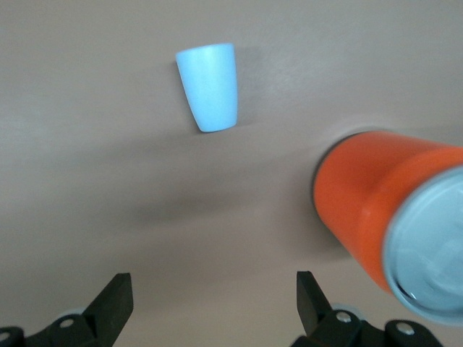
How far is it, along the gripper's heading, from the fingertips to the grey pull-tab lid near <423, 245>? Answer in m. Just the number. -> 0.088
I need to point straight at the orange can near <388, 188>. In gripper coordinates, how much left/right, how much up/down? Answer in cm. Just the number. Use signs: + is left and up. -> -16.5, 3.3
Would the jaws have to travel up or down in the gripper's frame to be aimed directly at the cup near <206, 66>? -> up
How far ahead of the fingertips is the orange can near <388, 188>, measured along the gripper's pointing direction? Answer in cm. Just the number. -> 11.5
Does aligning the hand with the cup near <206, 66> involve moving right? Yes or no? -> no
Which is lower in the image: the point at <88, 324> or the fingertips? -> the point at <88, 324>
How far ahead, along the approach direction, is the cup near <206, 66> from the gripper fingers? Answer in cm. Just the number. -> 19.7
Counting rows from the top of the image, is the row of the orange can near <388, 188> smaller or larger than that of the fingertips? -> smaller
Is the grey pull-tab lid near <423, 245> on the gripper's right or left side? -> right
